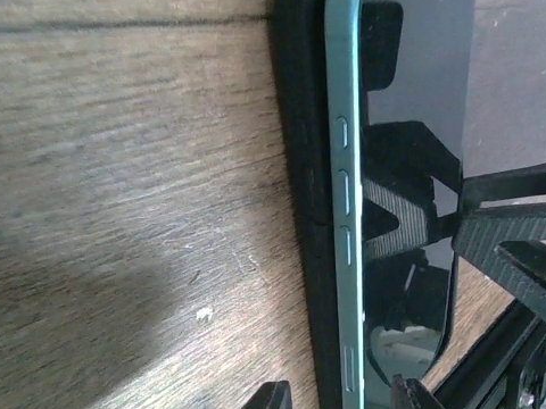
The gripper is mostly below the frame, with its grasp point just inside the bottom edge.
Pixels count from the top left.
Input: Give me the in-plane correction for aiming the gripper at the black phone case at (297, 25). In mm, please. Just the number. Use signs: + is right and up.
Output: [-10, +74]
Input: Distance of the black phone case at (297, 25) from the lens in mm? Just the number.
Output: 97
